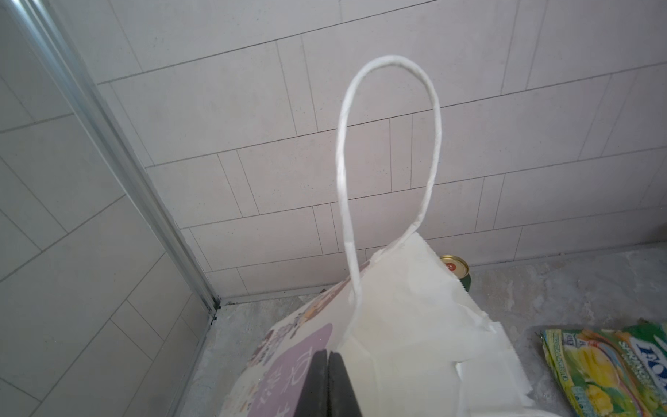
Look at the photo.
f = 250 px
Does the point at column 568, row 84 fall at a range of less than 78 cm from the camera?
=> yes
the depth at the point at column 231, row 215?
=> 51 cm
How much more remote from the camera is the point at column 295, row 238 than the point at column 319, row 55?
=> 17 cm
How far does the camera sit from the point at column 509, row 250?
=> 57 cm
Is the point at column 236, row 328 nearer to the point the photo was taken from than the point at column 38, row 289?
=> no
